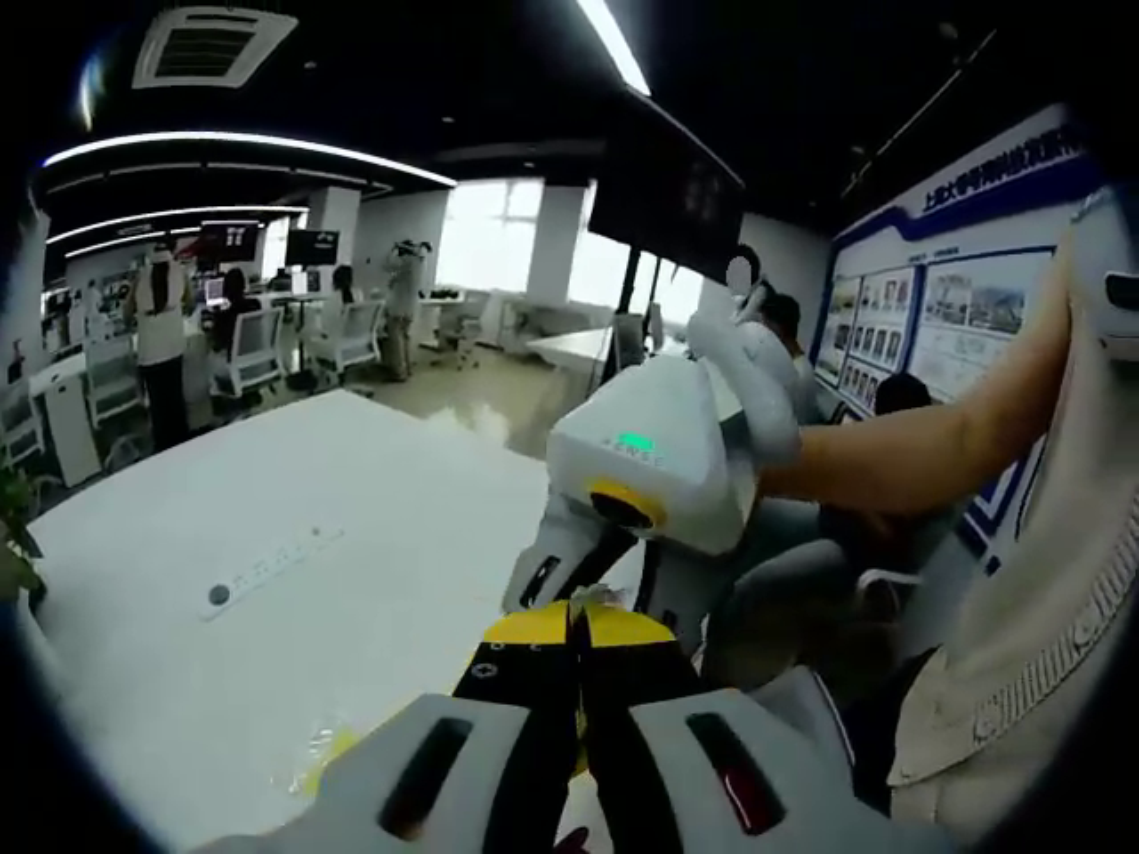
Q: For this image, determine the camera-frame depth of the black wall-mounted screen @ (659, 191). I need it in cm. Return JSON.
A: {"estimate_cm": 70.5}
